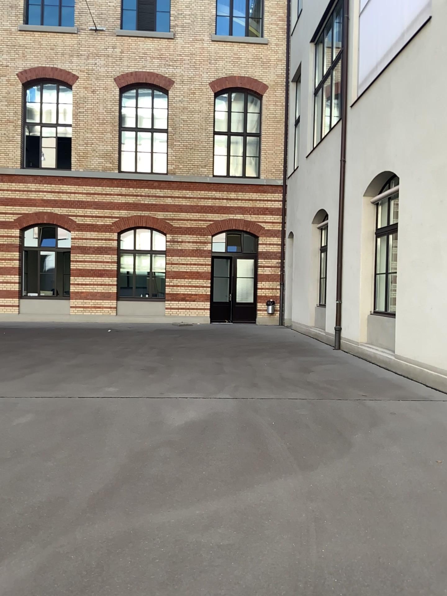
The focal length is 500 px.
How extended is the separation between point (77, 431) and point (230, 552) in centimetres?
232

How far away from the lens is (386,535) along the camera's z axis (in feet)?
8.85

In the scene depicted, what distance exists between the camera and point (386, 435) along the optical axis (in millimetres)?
4488

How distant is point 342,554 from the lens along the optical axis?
252 centimetres

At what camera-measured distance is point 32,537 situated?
8.67ft

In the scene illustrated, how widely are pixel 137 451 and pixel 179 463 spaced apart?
0.42 metres

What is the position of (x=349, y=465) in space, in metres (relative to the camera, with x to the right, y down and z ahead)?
(0.93, 1.27, 3.72)

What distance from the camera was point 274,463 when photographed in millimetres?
3756

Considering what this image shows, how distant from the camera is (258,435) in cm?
441

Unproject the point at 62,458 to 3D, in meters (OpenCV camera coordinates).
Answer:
(-1.23, 1.24, 3.78)

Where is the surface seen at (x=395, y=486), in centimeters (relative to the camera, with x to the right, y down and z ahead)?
(116, 128, 335)

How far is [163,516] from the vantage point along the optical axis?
9.47 feet

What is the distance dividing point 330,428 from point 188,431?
1321mm

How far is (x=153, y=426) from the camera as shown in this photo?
4.61 m

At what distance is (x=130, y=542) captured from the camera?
8.55 ft
